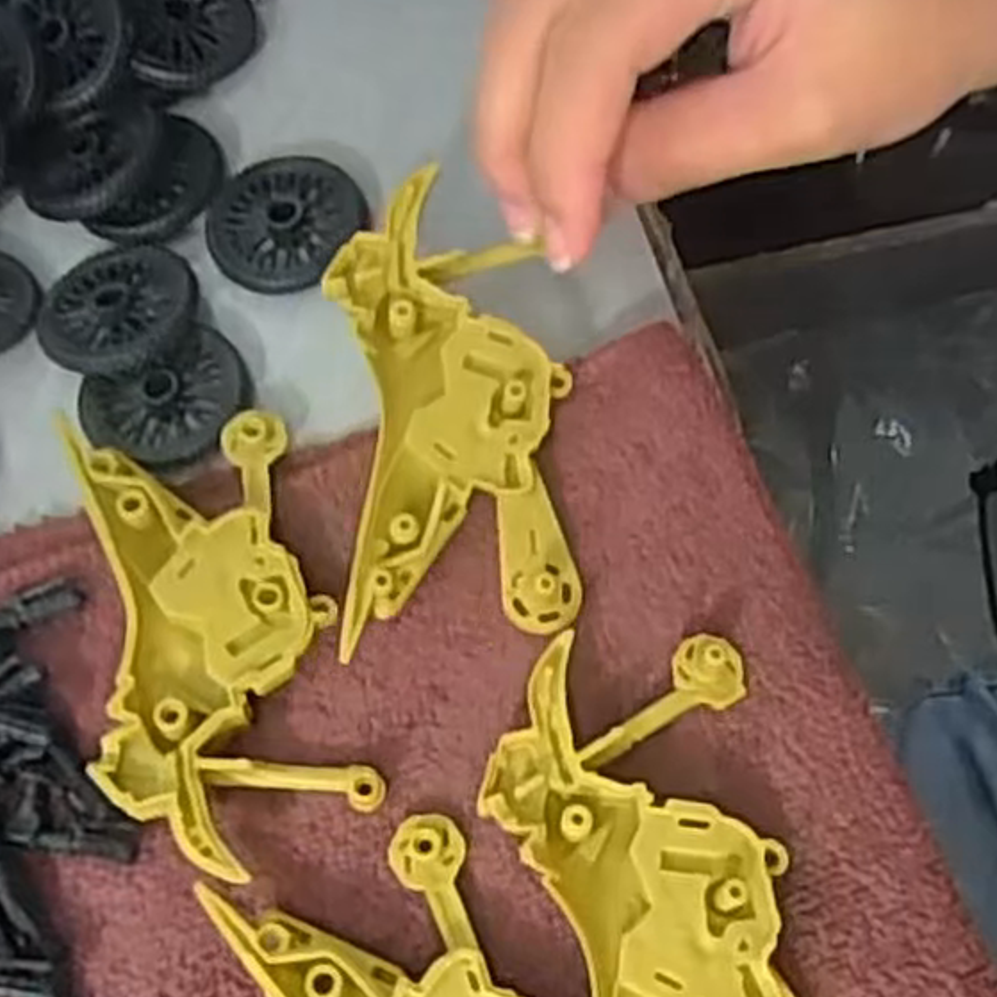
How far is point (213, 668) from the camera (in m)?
0.249
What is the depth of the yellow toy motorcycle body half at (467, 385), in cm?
26.2
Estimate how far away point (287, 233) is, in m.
0.297
